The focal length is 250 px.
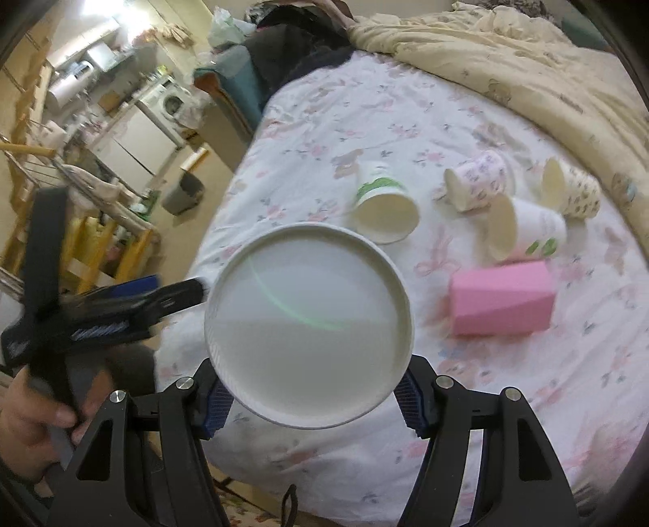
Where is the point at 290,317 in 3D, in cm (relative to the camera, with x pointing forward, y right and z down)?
(7.5, -0.7, 1.4)

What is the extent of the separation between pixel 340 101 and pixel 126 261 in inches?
57.85

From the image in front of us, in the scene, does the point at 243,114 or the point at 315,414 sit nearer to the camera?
the point at 315,414

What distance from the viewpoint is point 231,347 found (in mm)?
73

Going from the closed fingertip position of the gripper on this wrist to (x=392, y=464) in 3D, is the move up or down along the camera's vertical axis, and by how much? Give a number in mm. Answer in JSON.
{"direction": "down", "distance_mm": 126}

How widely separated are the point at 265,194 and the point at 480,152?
1.137ft

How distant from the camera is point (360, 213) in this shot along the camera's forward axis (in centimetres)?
24.6

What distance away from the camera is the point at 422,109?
36.9 cm

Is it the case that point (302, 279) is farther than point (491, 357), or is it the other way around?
point (491, 357)

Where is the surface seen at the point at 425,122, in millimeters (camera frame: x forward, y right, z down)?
(352, 194, -258)

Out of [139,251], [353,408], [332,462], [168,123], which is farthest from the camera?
[168,123]

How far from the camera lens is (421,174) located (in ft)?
1.002

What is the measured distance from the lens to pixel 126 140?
64.24 inches

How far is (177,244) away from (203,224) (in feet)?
0.723

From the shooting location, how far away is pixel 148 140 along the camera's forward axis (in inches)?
73.19

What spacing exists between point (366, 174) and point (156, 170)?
2.610m

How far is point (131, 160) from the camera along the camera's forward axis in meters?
1.737

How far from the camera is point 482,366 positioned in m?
0.176

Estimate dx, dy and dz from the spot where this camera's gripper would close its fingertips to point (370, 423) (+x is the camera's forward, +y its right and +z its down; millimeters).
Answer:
(58, 48, 100)

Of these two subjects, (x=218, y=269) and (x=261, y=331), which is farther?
(x=218, y=269)

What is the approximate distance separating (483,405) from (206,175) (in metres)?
1.862

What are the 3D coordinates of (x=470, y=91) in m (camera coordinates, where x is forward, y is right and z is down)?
(0.343, 0.324, -0.370)

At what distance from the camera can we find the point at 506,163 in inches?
7.77

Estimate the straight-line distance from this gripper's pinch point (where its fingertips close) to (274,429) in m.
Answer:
0.149

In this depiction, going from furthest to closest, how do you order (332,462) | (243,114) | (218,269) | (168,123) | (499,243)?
(168,123)
(243,114)
(218,269)
(499,243)
(332,462)

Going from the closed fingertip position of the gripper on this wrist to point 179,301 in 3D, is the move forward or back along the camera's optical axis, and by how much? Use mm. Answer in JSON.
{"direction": "forward", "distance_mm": 19}

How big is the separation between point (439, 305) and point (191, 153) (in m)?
2.499
